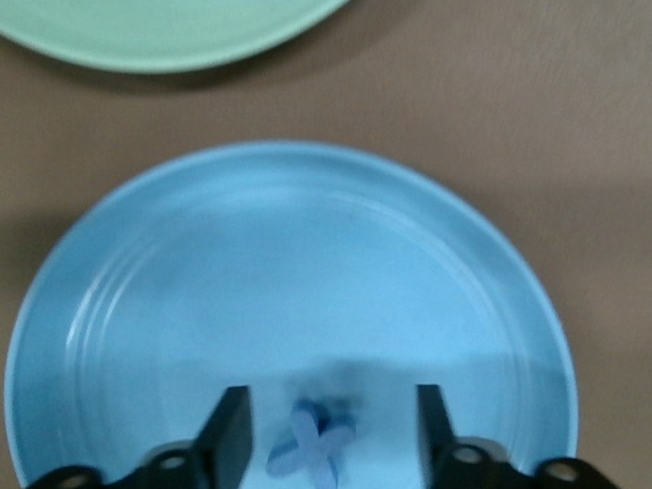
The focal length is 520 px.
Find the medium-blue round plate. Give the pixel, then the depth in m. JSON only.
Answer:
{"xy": [139, 297], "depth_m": 0.197}

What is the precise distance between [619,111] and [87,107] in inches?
7.61

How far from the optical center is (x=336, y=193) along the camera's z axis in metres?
0.18

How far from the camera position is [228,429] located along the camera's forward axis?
0.446 ft

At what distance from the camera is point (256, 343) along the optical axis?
0.654ft

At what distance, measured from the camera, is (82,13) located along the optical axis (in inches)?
6.65

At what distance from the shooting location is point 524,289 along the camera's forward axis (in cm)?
17.0

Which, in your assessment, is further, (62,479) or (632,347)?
(632,347)

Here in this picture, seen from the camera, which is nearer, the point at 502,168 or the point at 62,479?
the point at 62,479

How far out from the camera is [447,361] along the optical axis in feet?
0.62

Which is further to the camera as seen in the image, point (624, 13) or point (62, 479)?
point (624, 13)

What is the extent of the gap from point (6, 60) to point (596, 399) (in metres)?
0.26

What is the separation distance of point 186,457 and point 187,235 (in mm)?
88

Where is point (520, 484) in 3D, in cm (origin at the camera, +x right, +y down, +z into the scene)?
(4.2, 5.2, 11.0)

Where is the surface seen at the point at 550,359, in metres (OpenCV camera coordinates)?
(0.076, 0.039, 0.172)

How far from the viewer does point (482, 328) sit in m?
0.18

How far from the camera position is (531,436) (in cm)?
18.2

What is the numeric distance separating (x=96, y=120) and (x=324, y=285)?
104mm
